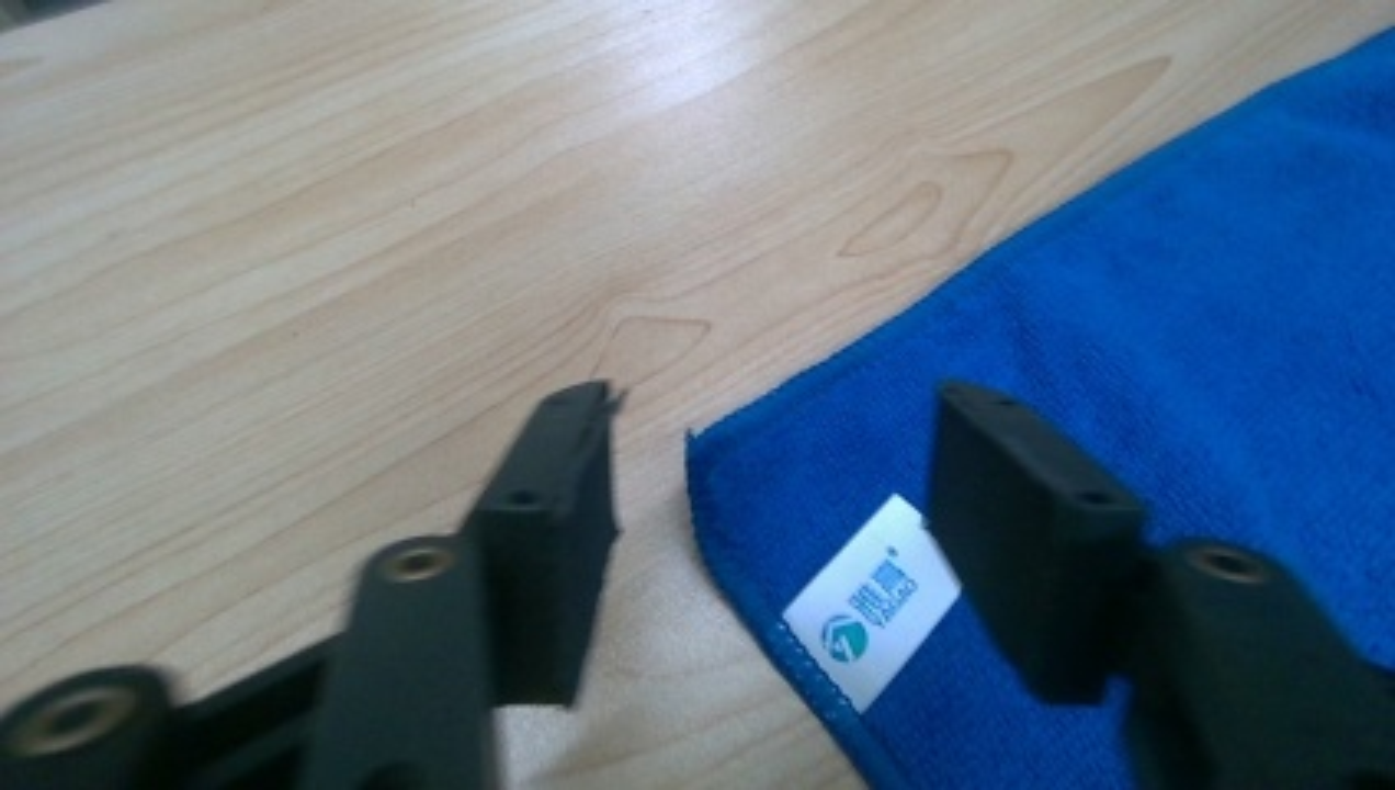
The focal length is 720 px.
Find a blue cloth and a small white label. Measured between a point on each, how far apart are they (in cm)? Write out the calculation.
Blue cloth: pixel (1179, 314), depth ≈ 16.5 cm
Small white label: pixel (863, 613), depth ≈ 13.1 cm
Gap in the image plane ≈ 10.1 cm
Depth gap = 16.5 − 13.1 = 3.4 cm
Straight-line distance = √(gap in the image plane² + depth gap²) = √(10.1² + 3.4²) = 10.7 cm
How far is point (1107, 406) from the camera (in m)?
0.152
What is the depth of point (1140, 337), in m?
0.161
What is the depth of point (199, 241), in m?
0.165
